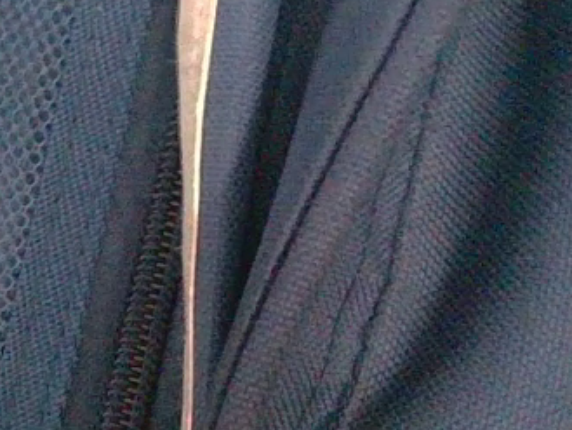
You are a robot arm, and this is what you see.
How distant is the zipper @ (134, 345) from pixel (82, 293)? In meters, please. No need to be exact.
0.01 m

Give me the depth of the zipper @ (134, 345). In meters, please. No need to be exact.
0.10 m

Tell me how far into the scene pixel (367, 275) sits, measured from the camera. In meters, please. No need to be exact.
0.11 m

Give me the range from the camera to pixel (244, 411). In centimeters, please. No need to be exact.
7 cm

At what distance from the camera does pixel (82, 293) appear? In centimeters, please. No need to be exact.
9 cm

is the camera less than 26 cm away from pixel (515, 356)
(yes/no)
yes

